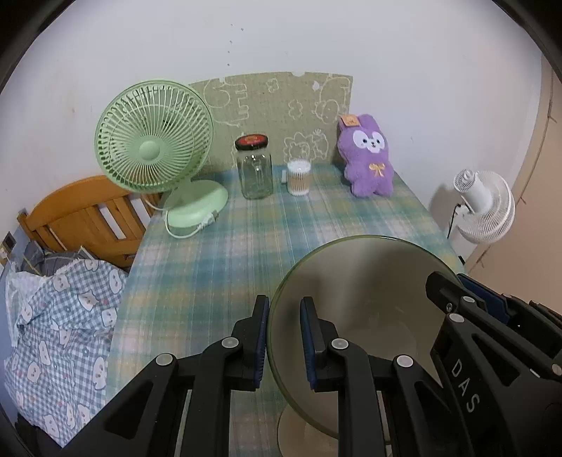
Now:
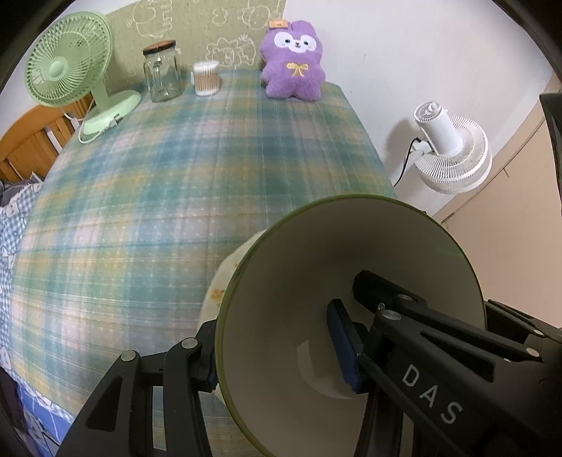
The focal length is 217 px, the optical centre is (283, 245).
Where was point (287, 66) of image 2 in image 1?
[369, 167]
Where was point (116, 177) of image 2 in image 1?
[254, 286]
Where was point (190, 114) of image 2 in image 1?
[299, 217]
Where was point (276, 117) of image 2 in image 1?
[373, 219]
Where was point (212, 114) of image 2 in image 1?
[320, 218]
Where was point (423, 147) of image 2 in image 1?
[463, 210]
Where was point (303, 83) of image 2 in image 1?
[383, 182]
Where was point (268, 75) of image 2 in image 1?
[353, 175]
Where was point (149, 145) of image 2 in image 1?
[275, 251]
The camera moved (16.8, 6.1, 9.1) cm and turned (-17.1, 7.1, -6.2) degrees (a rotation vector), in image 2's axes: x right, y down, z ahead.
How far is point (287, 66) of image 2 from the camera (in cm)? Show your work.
Match in image 1: (369, 167)
Lens distortion: too large to triangulate
Depth ≈ 32.0 cm
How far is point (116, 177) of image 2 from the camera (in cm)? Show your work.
Match in image 1: (254, 286)
Lens distortion: too large to triangulate
Depth ≈ 25.0 cm
